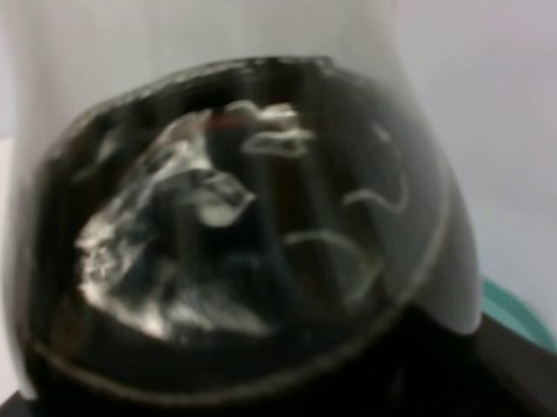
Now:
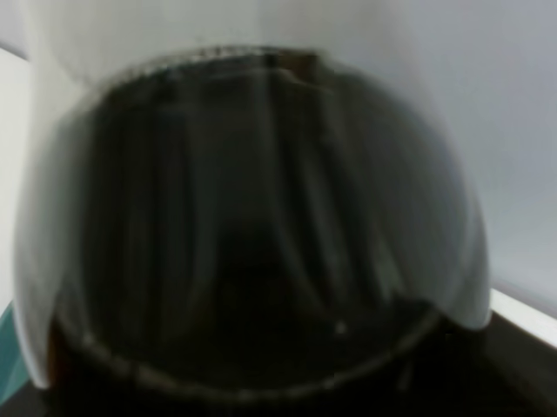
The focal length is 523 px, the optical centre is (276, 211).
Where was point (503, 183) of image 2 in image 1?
out of view
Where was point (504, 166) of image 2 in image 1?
out of view
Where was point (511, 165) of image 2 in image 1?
out of view
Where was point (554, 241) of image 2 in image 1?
out of view
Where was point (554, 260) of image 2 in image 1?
out of view
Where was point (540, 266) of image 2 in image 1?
out of view
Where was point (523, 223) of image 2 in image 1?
out of view
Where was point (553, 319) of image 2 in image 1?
out of view
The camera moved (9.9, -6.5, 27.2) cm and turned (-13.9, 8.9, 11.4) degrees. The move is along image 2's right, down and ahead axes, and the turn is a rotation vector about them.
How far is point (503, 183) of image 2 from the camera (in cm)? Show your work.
Match in image 1: out of view, so can't triangulate
Estimated depth ≈ 24.6 cm
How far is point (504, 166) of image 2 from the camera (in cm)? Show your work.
Match in image 1: out of view, so can't triangulate
Estimated depth ≈ 24.7 cm
